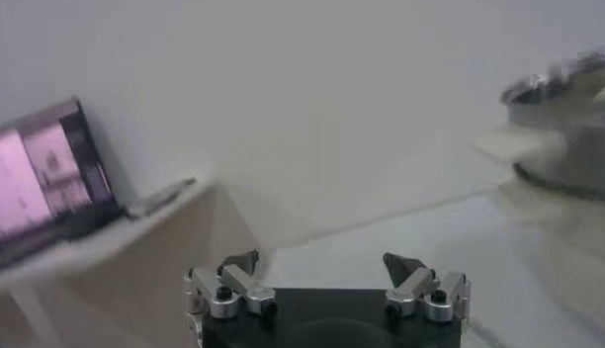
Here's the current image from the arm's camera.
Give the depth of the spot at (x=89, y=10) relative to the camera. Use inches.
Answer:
27.8 in
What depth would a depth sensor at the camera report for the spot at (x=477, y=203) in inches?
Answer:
23.2 in
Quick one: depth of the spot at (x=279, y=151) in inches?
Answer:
27.4 in
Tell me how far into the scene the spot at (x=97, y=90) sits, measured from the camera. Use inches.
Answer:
29.7 in
